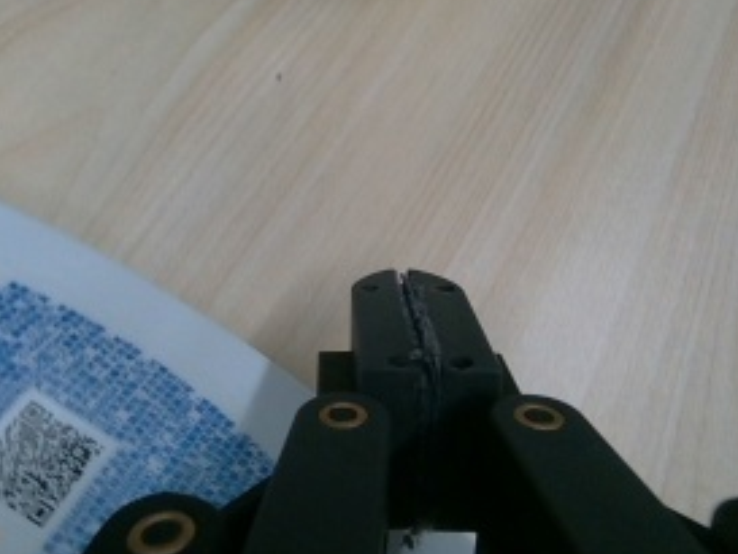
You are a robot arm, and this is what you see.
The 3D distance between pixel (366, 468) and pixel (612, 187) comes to 12.1 cm.
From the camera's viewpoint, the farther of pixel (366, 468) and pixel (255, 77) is pixel (255, 77).
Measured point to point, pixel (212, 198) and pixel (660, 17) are 14.7 cm apart.
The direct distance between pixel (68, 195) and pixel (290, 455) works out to 9.4 cm.
